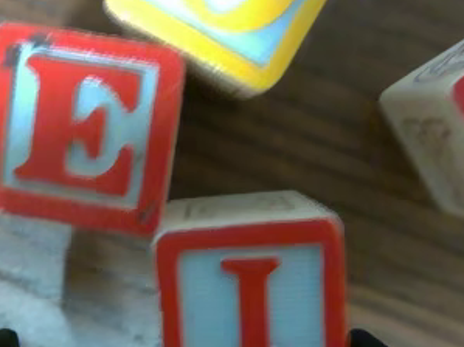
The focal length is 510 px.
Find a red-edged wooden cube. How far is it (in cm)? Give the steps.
Pixel: (83, 98)
Endpoints: (64, 222), (93, 34)
Apparent size = sqrt((93 - 64)^2 + (222 - 34)^2) = 190 px
Physical size ≈ 3.0 cm
Distance from the camera = focal length * physical size / apparent size = 510 * 3.0 / 190 = 8.1 cm
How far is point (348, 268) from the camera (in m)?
0.111
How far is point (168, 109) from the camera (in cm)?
7.9
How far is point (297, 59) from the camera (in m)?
0.106
